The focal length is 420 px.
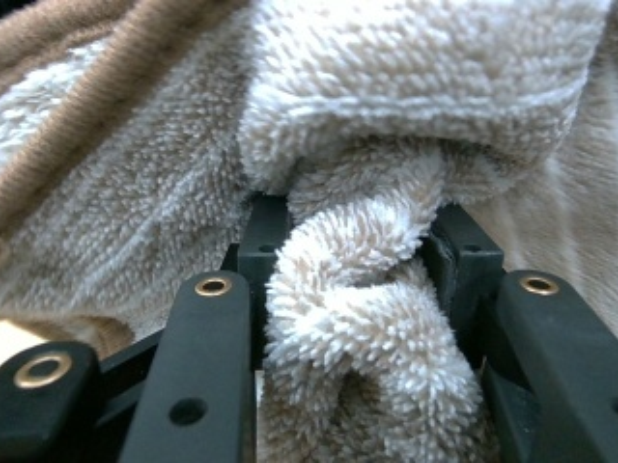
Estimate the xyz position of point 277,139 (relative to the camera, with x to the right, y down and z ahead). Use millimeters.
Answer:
(-6, -17, 80)

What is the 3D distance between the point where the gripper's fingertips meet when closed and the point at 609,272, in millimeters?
84

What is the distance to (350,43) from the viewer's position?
0.236 ft

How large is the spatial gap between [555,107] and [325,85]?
0.043 meters

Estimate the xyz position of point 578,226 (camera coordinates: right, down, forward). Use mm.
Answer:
(82, -1, 123)

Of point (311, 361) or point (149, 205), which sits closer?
point (311, 361)

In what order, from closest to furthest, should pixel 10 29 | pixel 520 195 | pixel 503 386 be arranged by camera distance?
1. pixel 503 386
2. pixel 10 29
3. pixel 520 195

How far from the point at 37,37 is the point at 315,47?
0.063m

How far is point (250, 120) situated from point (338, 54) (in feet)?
0.069

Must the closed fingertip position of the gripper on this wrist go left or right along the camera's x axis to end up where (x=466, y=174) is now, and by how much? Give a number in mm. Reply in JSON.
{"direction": "right", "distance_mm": 21}

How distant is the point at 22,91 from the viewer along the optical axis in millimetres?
92

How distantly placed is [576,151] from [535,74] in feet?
0.176

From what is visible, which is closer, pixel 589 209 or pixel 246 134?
pixel 246 134

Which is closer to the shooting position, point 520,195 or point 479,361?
point 479,361

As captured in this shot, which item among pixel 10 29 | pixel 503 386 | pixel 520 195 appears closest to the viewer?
pixel 503 386

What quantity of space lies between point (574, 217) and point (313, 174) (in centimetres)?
8.7

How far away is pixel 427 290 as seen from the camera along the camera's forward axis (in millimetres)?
84

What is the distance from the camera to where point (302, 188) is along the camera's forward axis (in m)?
0.088

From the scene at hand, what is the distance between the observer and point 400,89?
0.241 feet

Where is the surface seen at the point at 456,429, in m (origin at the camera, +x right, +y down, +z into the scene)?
(0.025, 0.033, 0.069)

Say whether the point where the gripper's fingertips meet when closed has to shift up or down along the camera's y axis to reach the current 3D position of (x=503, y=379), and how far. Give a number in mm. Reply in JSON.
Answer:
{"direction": "down", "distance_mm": 24}

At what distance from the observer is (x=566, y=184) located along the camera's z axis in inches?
4.68

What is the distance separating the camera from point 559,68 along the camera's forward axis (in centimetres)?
7.4

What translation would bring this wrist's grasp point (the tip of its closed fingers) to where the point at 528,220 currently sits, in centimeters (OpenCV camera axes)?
(5.1, -0.5, 0.9)

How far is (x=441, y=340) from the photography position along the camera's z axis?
7.3cm

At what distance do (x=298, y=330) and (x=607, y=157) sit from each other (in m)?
0.102

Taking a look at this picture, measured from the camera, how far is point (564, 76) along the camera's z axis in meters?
0.075
